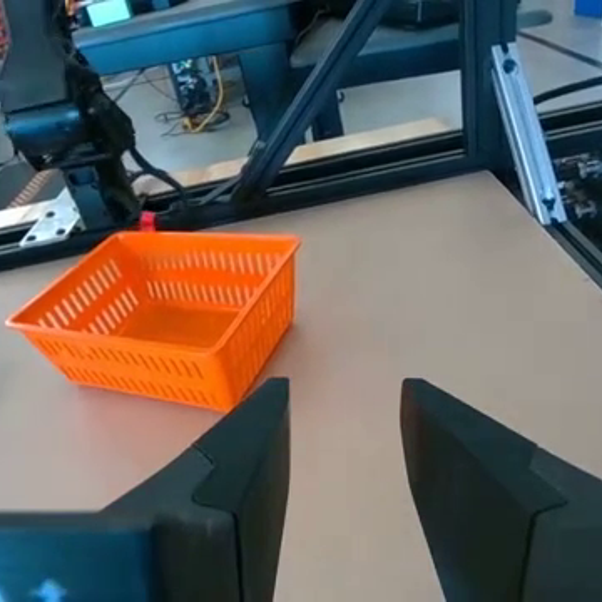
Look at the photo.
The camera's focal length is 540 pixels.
> To spot the orange basket located at (161, 320) near the beginning of an edge-to-edge sweep of the photo, should the sweep begin at the left or right edge?
left
> Which side edge of the frame is the orange basket located at (161, 320) farthest from: left or right?
right
